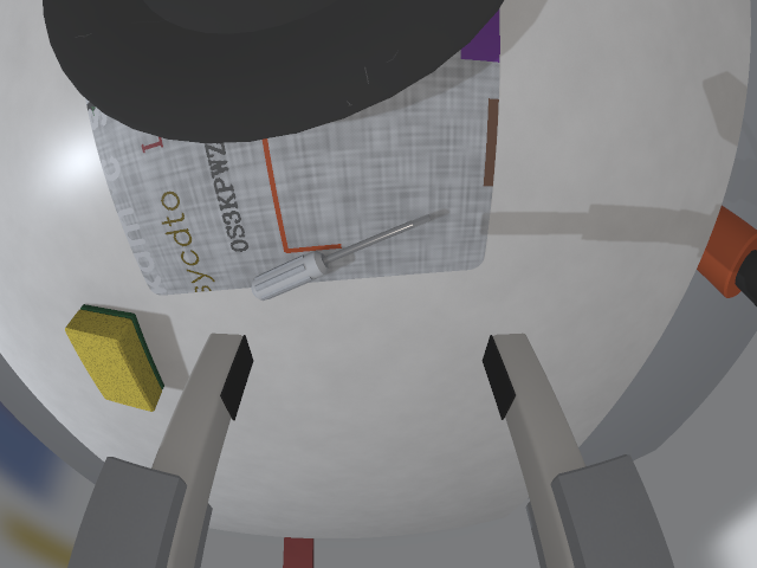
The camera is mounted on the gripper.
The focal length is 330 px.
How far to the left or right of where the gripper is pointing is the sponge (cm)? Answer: Roughly 19.3 centimetres left.
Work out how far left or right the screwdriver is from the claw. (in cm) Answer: Around 2.8 centimetres left.
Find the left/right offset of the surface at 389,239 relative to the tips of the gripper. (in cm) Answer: 1.2 centimetres right to line up with the surface at 389,239.
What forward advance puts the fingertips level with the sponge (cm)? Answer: 5.5 centimetres or so.
